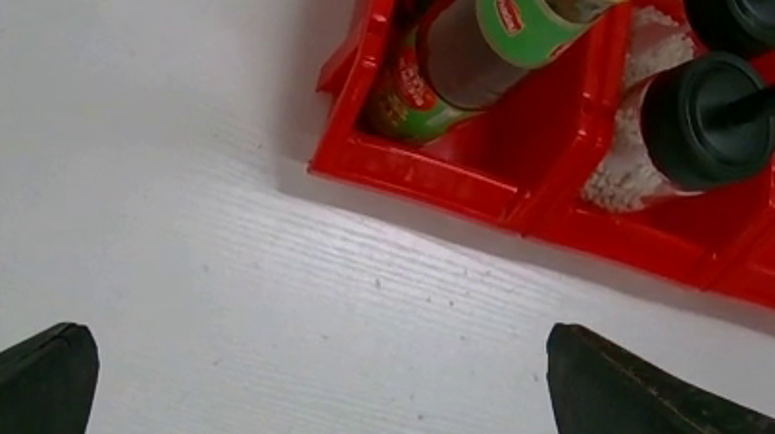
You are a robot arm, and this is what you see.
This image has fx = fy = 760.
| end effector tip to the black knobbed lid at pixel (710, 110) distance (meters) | 0.27 |
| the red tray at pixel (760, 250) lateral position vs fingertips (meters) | right 0.23 |
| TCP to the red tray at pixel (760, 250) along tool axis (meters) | 0.18 |
